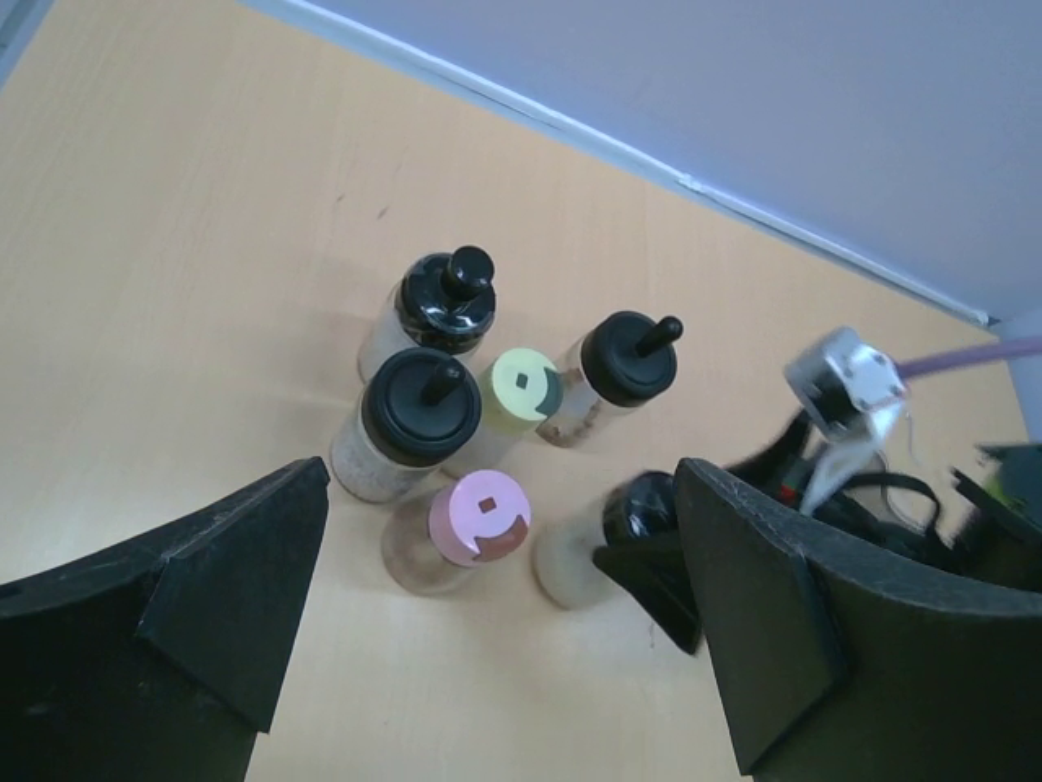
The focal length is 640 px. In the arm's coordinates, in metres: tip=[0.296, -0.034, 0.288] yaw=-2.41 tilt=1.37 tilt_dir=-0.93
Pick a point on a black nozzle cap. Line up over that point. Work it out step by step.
Black nozzle cap: at (468, 272)
Spot straight below the gripper: (316, 616)
Offset right in the picture ≈ 0.033 m
Offset up in the picture ≈ 0.157 m
Picture right, in the arm's axes = (cos(yaw), sin(yaw)) = (cos(-2.41), sin(-2.41)) = (-0.744, -0.668)
Picture up, in the arm's axes = (-sin(yaw), cos(yaw)) = (0.668, -0.744)
Move = offset right * picture right + offset up * picture up = 0.033 * (-0.744, -0.668) + 0.157 * (0.668, -0.744) = (0.080, -0.139) m
Goal = tip + move = (0.296, -0.034) + (0.080, -0.139) = (0.376, -0.173) m
Distance to move = sqrt(0.080^2 + (-0.139)^2) = 0.160 m
Lined up before moving (within 0.02 m)? 0.160 >= 0.02, so no
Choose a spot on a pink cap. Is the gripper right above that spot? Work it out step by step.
Pink cap: at (479, 517)
Spot straight below the gripper: (316, 616)
Offset right in the picture ≈ 0.060 m
Offset up in the picture ≈ 0.040 m
Picture right, in the arm's axes = (cos(yaw), sin(yaw)) = (cos(-2.41), sin(-2.41)) = (-0.744, -0.668)
Picture up, in the arm's axes = (-sin(yaw), cos(yaw)) = (0.668, -0.744)
Move = offset right * picture right + offset up * picture up = 0.060 * (-0.744, -0.668) + 0.040 * (0.668, -0.744) = (-0.018, -0.070) m
Goal = tip + move = (0.296, -0.034) + (-0.018, -0.070) = (0.278, -0.104) m
Distance to move = sqrt((-0.018)^2 + (-0.070)^2) = 0.072 m
Lined up (within 0.02 m)? 0.072 >= 0.02, so no
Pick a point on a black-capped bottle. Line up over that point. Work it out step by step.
Black-capped bottle: at (440, 308)
Spot straight below the gripper: (316, 616)
Offset right in the picture ≈ 0.028 m
Offset up in the picture ≈ 0.151 m
Picture right, in the arm's axes = (cos(yaw), sin(yaw)) = (cos(-2.41), sin(-2.41)) = (-0.744, -0.668)
Picture up, in the arm's axes = (-sin(yaw), cos(yaw)) = (0.668, -0.744)
Move = offset right * picture right + offset up * picture up = 0.028 * (-0.744, -0.668) + 0.151 * (0.668, -0.744) = (0.080, -0.131) m
Goal = tip + move = (0.296, -0.034) + (0.080, -0.131) = (0.376, -0.165) m
Distance to move = sqrt(0.080^2 + (-0.131)^2) = 0.153 m
Lined up before moving (within 0.02 m)? 0.153 >= 0.02, so no
